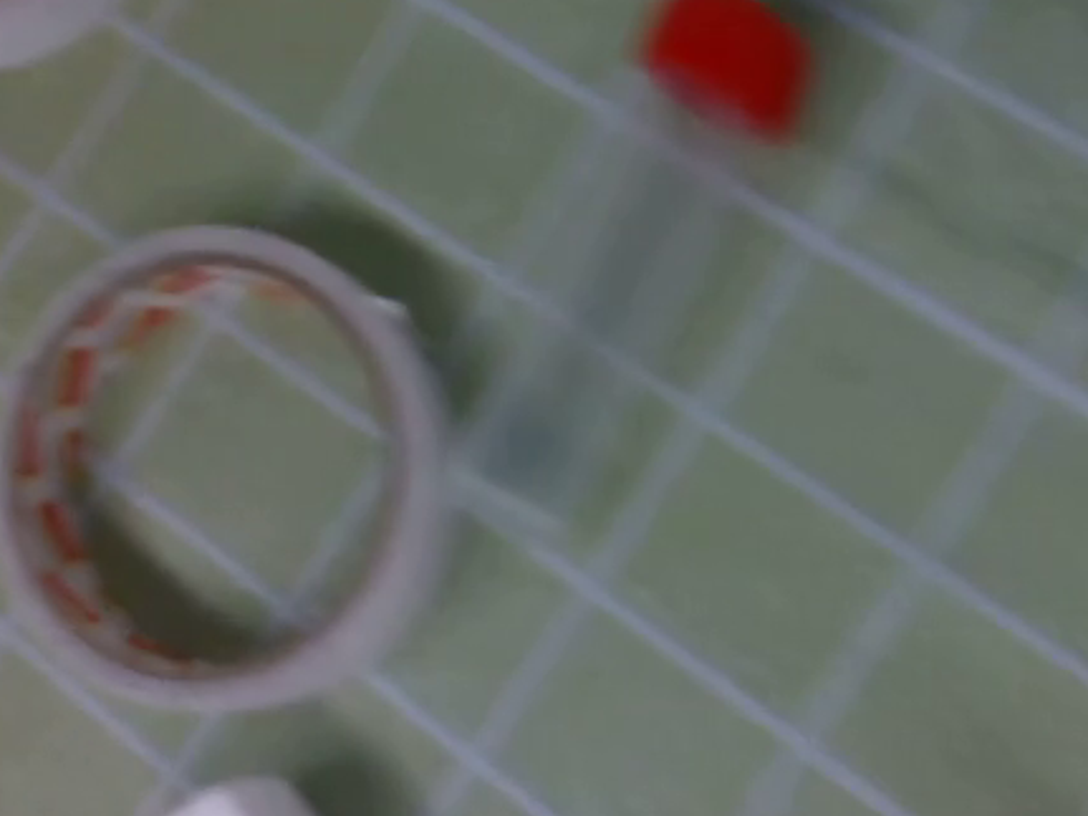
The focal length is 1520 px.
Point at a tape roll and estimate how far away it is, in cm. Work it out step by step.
Location: (157, 276)
Edge pixels: (217, 228), (217, 708)
Size in pixels = 708 − 228 = 480 px
True size ≈ 9.3 cm
Distance = focal length × true size ÷ size in pixels = 1520 × 9.3 ÷ 480 = 29.5 cm
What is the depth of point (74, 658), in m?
0.287
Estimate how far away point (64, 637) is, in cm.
28.8
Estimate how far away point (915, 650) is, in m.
0.273
